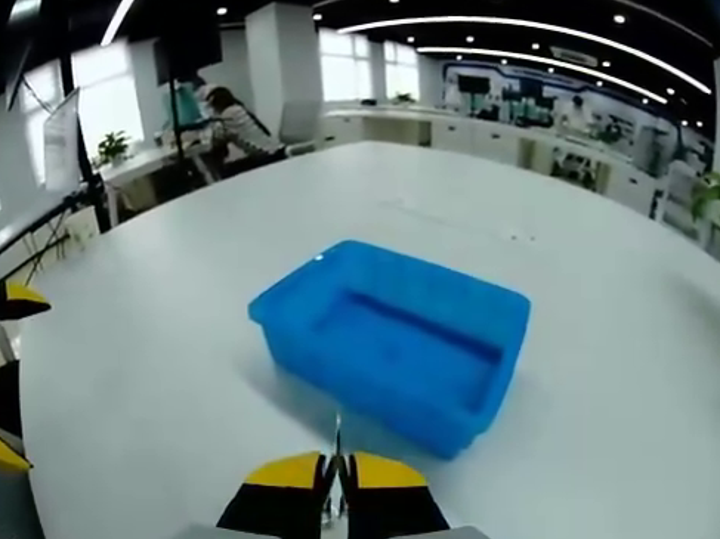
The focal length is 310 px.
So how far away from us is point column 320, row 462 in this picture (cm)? 9.0
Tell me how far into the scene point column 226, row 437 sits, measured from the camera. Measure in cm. 16.5
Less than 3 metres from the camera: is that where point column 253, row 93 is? no
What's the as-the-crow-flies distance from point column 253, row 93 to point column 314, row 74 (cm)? 88.8
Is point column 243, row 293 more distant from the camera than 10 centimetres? yes
